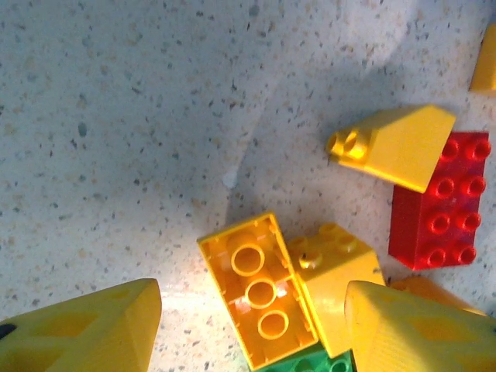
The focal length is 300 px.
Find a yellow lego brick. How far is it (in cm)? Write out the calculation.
Location: (397, 145)
Edges: (355, 123), (440, 154)
Size in pixels = sqrt((440 - 355)^2 + (154 - 123)^2) = 90 px
Real size ≈ 3.5 cm
Depth = focal length * real size / size in pixels = 300 * 3.5 / 90 = 11.7 cm
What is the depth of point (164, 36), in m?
0.120
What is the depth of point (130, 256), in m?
0.133
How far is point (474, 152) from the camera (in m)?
0.131
